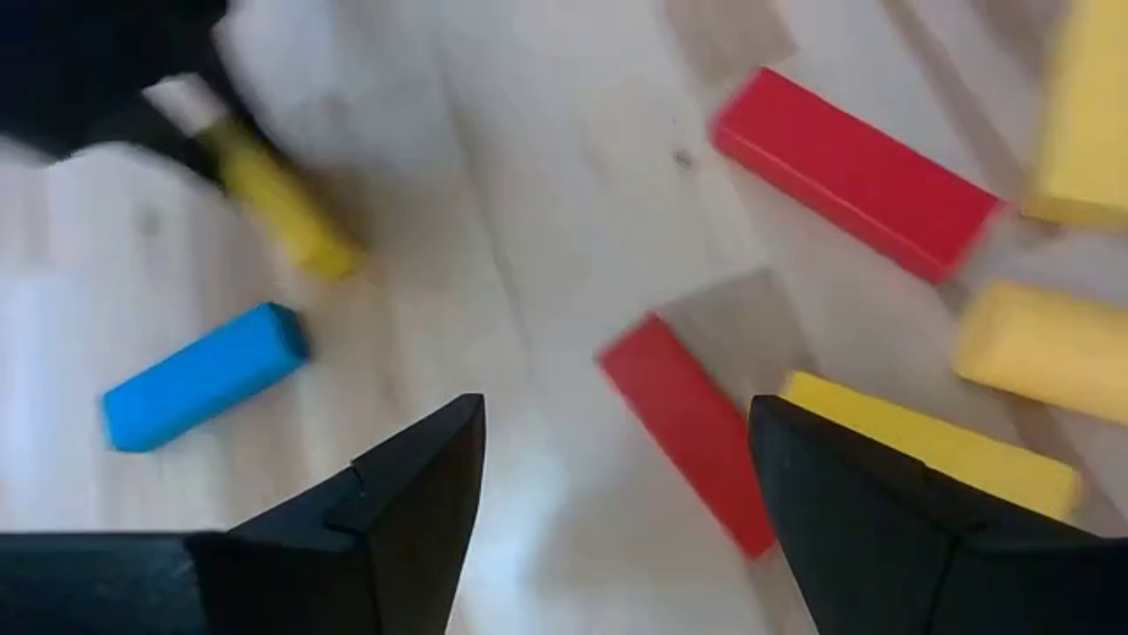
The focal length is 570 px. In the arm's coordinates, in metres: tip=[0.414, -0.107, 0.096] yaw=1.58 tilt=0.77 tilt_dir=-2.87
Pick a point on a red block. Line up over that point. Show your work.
Red block: pixel (693, 429)
Going straight down, the gripper lands at: (662, 475)
Gap right in the image ≈ 0.011 m
Gap up in the image ≈ 0.011 m
Image right, in the arm's axes = (cos(yaw), sin(yaw)) = (cos(1.58), sin(1.58)) = (-0.009, 1.000)
Image up, in the arm's axes = (-sin(yaw), cos(yaw)) = (-1.000, -0.009)
Move = gap right * image right + gap up * image up = 0.011 * (-0.009, 1.000) + 0.011 * (-1.000, -0.009) = (-0.011, 0.011) m
New position = tip + move = (0.414, -0.107) + (-0.011, 0.011) = (0.403, -0.096) m
Length of the move = sqrt((-0.011)^2 + 0.011^2) = 0.016 m
Lined up already (within 0.02 m)? 0.016 < 0.02, so yes
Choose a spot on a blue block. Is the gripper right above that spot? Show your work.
Blue block: pixel (201, 374)
Going straight down, the gripper lands at: (662, 475)
Gap right in the image ≈ -0.161 m
Gap up in the image ≈ 0.036 m
Image right, in the arm's axes = (cos(yaw), sin(yaw)) = (cos(1.58), sin(1.58)) = (-0.009, 1.000)
Image up, in the arm's axes = (-sin(yaw), cos(yaw)) = (-1.000, -0.009)
Move = gap right * image right + gap up * image up = -0.161 * (-0.009, 1.000) + 0.036 * (-1.000, -0.009) = (-0.035, -0.161) m
New position = tip + move = (0.414, -0.107) + (-0.035, -0.161) = (0.379, -0.268) m
Length of the move = sqrt((-0.035)^2 + (-0.161)^2) = 0.165 m
Lined up (within 0.02 m)? 0.165 >= 0.02, so no
